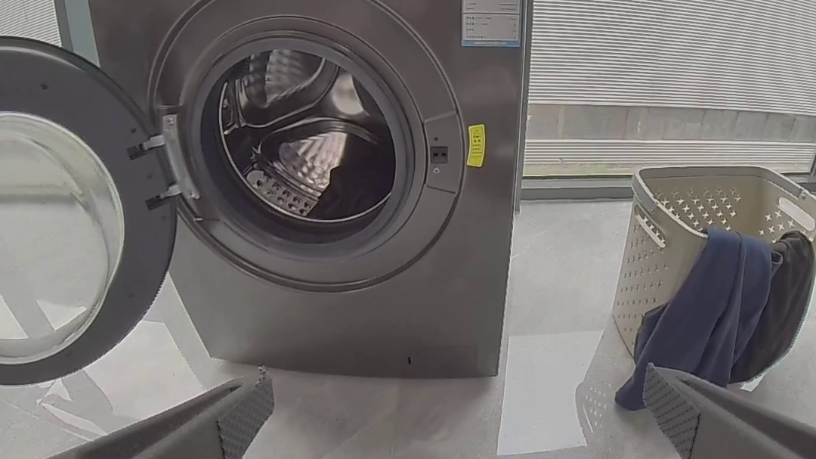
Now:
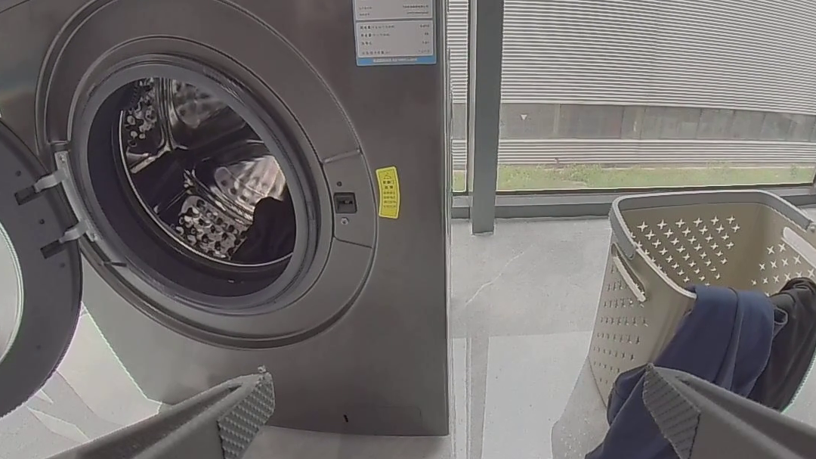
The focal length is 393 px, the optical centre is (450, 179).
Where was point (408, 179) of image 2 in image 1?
[492, 136]
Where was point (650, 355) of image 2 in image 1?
[670, 293]
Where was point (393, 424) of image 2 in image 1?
[449, 366]
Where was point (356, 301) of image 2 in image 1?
[436, 241]
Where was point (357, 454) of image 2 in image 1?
[414, 397]
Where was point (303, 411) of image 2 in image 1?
[370, 355]
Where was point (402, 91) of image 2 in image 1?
[493, 67]
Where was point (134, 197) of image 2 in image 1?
[228, 161]
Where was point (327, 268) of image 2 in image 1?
[415, 213]
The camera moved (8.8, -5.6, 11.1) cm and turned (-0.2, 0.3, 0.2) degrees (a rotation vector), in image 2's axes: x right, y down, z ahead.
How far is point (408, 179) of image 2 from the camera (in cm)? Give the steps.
In image 1: (492, 136)
Lens distortion: small
With the camera's turn undone = (492, 136) rotated by (0.2, -0.3, -0.2) degrees = (490, 134)
Parallax in x = 490 - 408 = 82 px
Pixels from centre = 490 - 450 = 40 px
Depth = (focal length * move right - pixels from centre * move ahead) / parallax = (393 * 8.8 - 40 * 11.1) / 82 = (3458.4 - 444) / 82 = 3014.4 / 82 = 36.8 cm
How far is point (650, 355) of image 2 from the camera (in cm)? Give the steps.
In image 1: (670, 293)
Lens distortion: too large to triangulate
Depth ≈ 48.3 cm
